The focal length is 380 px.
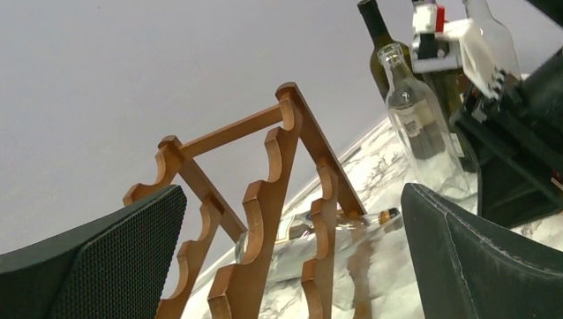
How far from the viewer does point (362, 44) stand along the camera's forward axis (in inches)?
31.12

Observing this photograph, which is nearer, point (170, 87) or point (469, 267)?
point (469, 267)

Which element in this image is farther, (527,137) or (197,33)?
(197,33)

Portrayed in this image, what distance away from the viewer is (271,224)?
0.334m

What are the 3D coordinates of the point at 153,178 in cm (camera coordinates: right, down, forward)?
(-21.5, 3.2, 66.4)

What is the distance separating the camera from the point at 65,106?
57.6 centimetres

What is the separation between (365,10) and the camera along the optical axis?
1.844ft

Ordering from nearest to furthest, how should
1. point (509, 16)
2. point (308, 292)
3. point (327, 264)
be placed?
point (308, 292) < point (327, 264) < point (509, 16)

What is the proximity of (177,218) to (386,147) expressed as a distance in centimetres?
66.5

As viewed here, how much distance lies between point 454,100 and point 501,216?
26.8 cm

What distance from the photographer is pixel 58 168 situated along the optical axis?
595mm

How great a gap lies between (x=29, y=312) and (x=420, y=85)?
0.533 m

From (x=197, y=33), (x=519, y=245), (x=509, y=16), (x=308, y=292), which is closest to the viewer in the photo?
(x=519, y=245)

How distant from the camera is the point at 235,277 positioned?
0.876 ft

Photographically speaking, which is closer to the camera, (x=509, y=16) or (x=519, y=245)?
(x=519, y=245)

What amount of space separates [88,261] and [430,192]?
0.101 m

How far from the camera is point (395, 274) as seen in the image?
508 mm

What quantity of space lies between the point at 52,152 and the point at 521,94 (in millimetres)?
606

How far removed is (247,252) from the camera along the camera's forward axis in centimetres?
30.4

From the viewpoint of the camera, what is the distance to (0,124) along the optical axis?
21.55 inches

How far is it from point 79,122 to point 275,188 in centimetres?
38.2

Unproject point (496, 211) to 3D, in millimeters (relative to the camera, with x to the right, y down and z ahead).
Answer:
(171, 42, 292)

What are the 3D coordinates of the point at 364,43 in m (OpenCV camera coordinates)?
(0.178, -0.246, 0.793)
